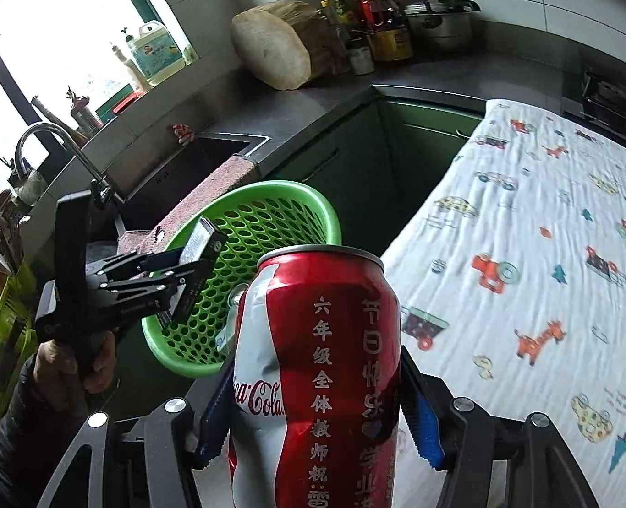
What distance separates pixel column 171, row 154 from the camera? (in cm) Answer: 76.7 centimetres
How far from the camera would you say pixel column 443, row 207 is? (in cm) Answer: 26.5 centimetres
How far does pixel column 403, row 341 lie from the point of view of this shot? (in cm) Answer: 19.9 centimetres
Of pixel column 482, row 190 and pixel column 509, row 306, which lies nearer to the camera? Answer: pixel column 509, row 306
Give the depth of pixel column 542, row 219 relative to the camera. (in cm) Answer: 21.2 centimetres
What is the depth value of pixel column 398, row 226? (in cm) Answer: 89.9 centimetres
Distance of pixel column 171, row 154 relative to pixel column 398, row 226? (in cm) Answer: 76.7 centimetres
